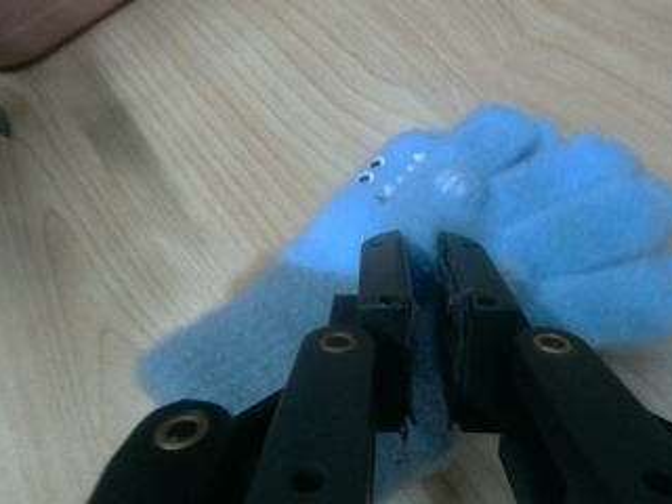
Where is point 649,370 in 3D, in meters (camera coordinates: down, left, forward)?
(0.030, -0.079, 0.108)

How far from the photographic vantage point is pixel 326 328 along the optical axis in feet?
0.24

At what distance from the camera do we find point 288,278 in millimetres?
108

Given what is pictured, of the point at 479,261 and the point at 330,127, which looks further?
the point at 330,127

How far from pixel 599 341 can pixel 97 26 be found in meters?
0.25

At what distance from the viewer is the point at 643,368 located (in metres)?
0.11

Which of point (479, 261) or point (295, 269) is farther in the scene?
point (295, 269)

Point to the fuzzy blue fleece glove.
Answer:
(517, 225)

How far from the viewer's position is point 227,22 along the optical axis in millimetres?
201

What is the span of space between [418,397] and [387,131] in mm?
100

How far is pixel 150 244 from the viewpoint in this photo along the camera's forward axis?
0.16 m

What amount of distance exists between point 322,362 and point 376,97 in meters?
0.12

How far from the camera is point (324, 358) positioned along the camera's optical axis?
0.219 ft

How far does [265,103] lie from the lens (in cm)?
17.6

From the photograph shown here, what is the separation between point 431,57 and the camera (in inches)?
6.54

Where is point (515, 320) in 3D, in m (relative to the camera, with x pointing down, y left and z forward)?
(0.011, -0.029, 0.070)

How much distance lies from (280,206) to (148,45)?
113 mm

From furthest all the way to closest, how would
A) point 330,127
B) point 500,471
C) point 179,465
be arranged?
point 330,127, point 500,471, point 179,465
